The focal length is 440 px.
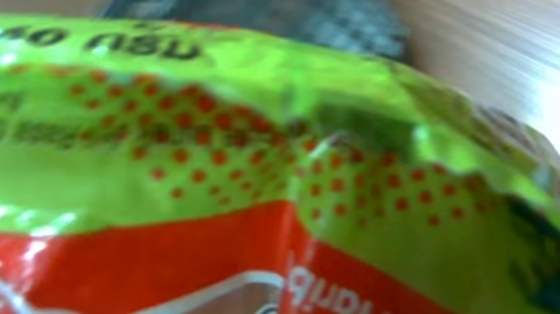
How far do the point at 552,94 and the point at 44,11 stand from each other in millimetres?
862

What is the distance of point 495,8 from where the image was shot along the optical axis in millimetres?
466

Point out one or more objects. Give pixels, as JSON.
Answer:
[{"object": "bag", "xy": [190, 167]}]

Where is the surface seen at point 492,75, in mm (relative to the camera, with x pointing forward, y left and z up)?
(436, -213, 82)

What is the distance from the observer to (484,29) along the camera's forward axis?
1.527ft

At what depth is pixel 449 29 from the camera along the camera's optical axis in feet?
1.649

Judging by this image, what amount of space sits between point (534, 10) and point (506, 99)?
4.04 inches

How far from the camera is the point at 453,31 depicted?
495mm

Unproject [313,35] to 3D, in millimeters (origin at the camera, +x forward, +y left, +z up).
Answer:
(429, -34, 120)

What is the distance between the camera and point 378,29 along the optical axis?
17.75 inches

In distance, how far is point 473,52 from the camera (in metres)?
0.463

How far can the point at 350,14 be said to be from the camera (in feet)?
1.401

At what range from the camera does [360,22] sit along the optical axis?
43.7cm
